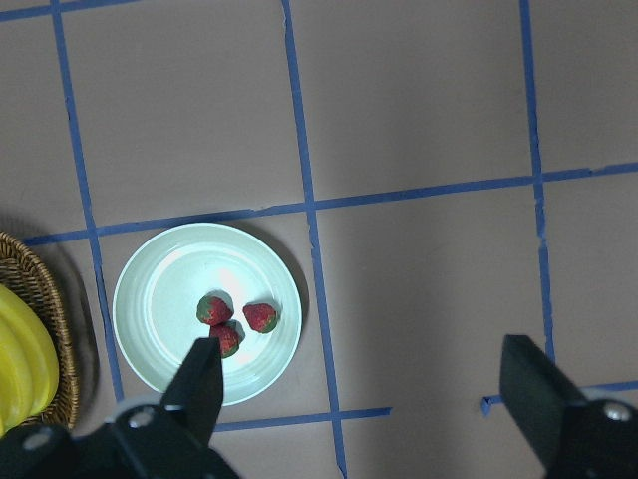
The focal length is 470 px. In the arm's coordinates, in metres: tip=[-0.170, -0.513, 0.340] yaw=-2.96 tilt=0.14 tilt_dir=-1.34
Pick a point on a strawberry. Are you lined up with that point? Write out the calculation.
Strawberry: pixel (262, 318)
Going straight down, the gripper lands at: (348, 251)
Error right in the image ≈ -0.088 m
Error up in the image ≈ -0.064 m
Image right, in the arm's axes = (cos(yaw), sin(yaw)) = (cos(-2.96), sin(-2.96)) = (-0.984, -0.181)
Image up, in the arm's axes = (-sin(yaw), cos(yaw)) = (0.181, -0.984)
Move = error right × image right + error up × image up = -0.088 × (-0.984, -0.181) + (-0.064) × (0.181, -0.984) = (0.075, 0.079) m
New position = tip + move = (-0.170, -0.513) + (0.075, 0.079) = (-0.095, -0.434) m
Length of the move = √(0.075² + 0.079²) = 0.109 m
Lined up (within 0.02 m)? 0.109 ≥ 0.02, so no
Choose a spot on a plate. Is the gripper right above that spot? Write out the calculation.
Plate: pixel (193, 259)
Going straight down, the gripper lands at: (348, 251)
Error right in the image ≈ -0.164 m
Error up in the image ≈ -0.006 m
Image right, in the arm's axes = (cos(yaw), sin(yaw)) = (cos(-2.96), sin(-2.96)) = (-0.984, -0.181)
Image up, in the arm's axes = (-sin(yaw), cos(yaw)) = (0.181, -0.984)
Move = error right × image right + error up × image up = -0.164 × (-0.984, -0.181) + (-0.006) × (0.181, -0.984) = (0.160, 0.036) m
New position = tip + move = (-0.170, -0.513) + (0.160, 0.036) = (-0.010, -0.477) m
Length of the move = √(0.160² + 0.036²) = 0.164 m
Lined up (within 0.02 m)? 0.164 ≥ 0.02, so no
